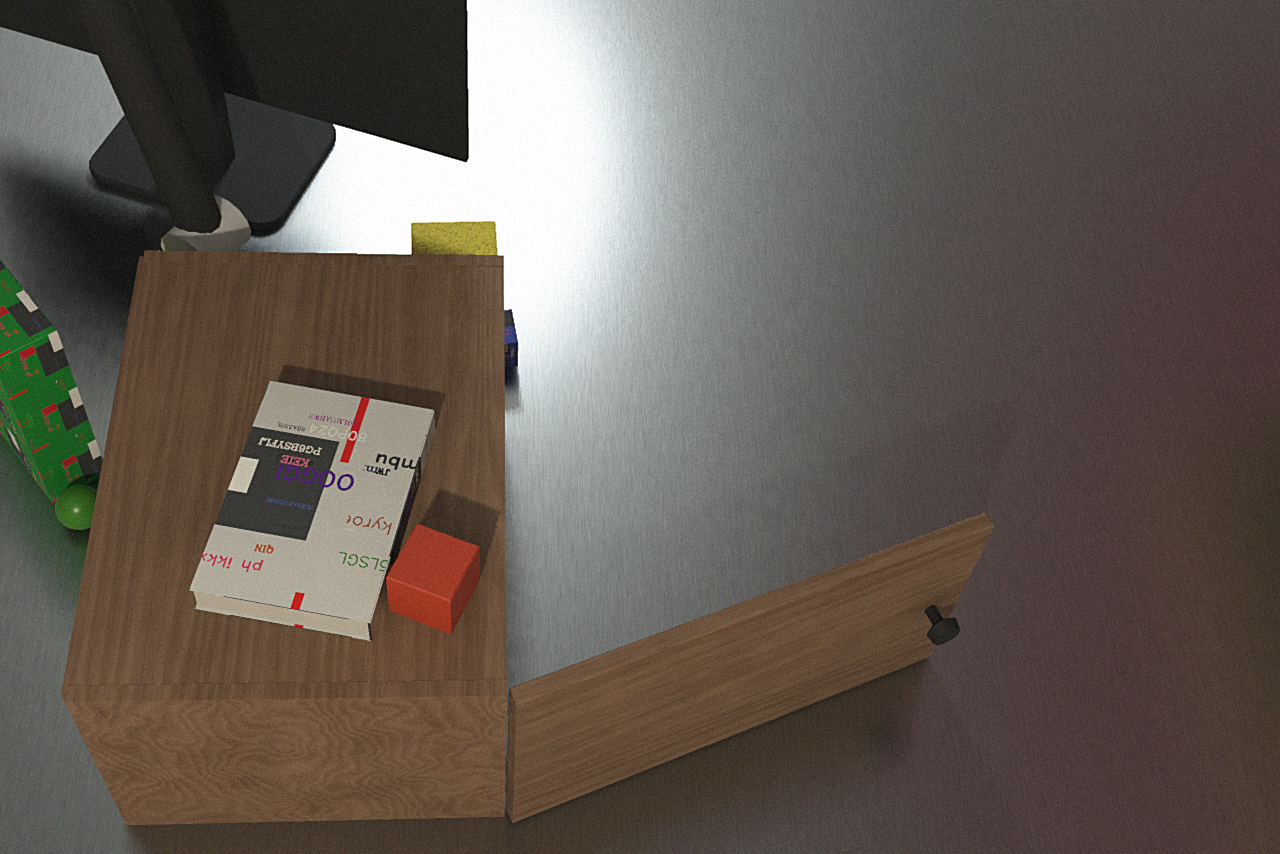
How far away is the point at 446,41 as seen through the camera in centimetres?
140.8

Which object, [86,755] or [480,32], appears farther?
[480,32]

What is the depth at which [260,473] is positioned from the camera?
1.12 metres

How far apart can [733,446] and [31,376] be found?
626mm

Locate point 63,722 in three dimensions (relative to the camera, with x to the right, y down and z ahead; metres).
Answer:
(-0.469, 0.240, 1.253)

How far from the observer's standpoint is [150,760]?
1113 mm

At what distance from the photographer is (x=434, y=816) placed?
4.029 ft

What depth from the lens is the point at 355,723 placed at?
108.2 centimetres

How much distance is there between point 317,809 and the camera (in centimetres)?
120.3

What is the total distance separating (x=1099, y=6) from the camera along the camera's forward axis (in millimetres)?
1907

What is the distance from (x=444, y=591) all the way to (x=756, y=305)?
630mm

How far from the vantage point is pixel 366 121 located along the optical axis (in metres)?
1.52

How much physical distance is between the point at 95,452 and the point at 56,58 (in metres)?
0.57

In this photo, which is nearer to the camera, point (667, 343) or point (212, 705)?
point (212, 705)

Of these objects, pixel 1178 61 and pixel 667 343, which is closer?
pixel 667 343

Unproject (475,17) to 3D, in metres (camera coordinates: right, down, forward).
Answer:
(-0.192, -0.479, 1.802)

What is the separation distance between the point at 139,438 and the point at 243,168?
53.7 cm

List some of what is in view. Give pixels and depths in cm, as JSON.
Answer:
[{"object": "book", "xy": [316, 511], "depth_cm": 110.3}, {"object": "ball", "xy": [76, 506], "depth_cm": 133.0}]
